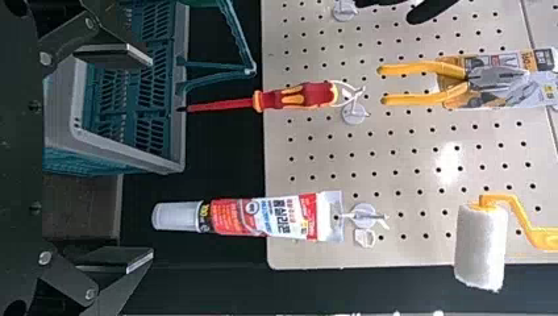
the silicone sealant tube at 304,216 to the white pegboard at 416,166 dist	0.196 metres
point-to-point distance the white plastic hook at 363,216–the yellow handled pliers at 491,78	0.223 metres
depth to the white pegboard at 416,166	0.399 metres
